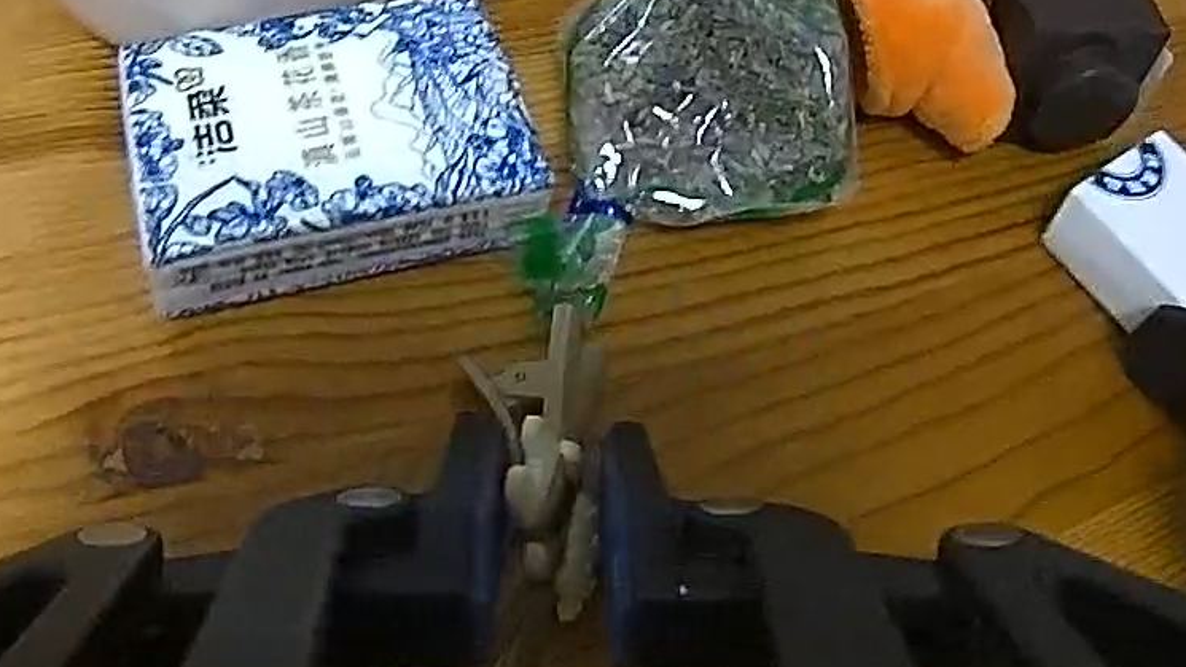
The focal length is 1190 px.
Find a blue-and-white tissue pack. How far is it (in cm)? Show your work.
Pixel: (327, 144)
Edges: (131, 186), (523, 102)
Size in pixels = √((523 - 131)² + (186 - 102)²) = 401 px
Physical size ≈ 6.3 cm
Distance from the camera = focal length · physical size / size in pixels = 1190 · 6.3 / 401 = 18.7 cm
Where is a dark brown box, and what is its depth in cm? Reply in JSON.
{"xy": [1059, 32], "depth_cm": 20.1}
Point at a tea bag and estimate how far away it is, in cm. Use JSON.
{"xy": [713, 75], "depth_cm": 19.5}
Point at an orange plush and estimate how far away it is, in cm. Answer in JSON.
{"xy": [917, 32], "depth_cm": 20.1}
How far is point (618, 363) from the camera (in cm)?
18.6
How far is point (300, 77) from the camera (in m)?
0.19
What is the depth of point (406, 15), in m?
0.20
